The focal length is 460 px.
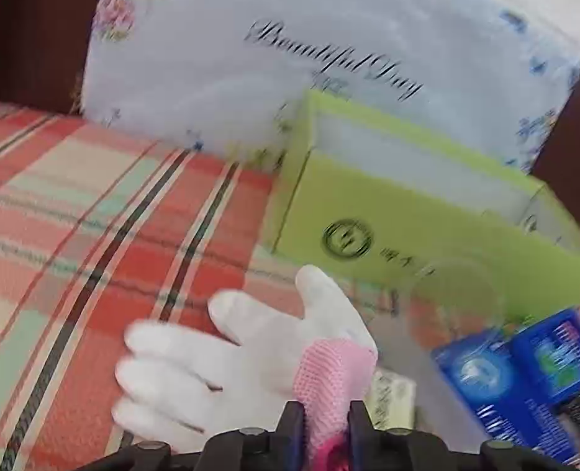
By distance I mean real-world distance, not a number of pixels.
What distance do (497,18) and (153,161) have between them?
0.35m

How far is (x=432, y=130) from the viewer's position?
0.45 metres

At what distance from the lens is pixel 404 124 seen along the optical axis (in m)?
0.43

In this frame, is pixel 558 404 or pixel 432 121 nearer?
pixel 558 404

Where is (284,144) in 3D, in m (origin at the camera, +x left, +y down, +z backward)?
(0.006, -0.093, -0.466)

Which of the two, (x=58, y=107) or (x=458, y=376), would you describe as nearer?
(x=458, y=376)

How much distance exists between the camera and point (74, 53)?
415 millimetres

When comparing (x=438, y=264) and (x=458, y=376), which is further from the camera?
(x=438, y=264)

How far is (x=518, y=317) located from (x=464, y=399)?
146 millimetres

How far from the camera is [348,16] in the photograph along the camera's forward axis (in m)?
0.40

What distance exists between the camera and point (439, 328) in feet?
1.09

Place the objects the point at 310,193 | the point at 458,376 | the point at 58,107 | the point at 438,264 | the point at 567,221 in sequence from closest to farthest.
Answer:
the point at 458,376
the point at 310,193
the point at 438,264
the point at 567,221
the point at 58,107

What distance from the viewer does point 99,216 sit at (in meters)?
0.31

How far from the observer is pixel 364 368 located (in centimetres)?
14.9

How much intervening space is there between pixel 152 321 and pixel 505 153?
39.3cm

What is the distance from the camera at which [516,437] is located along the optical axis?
0.743ft

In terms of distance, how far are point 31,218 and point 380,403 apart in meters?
0.26

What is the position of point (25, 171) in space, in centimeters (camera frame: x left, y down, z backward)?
(21.7, -5.9, -33.3)

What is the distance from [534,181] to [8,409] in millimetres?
509

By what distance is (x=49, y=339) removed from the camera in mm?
219

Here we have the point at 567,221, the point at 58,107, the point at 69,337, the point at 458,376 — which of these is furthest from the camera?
the point at 58,107

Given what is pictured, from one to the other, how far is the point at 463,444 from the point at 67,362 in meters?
0.22

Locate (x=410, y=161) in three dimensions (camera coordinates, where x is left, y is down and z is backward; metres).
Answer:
(-0.120, -0.077, -0.452)
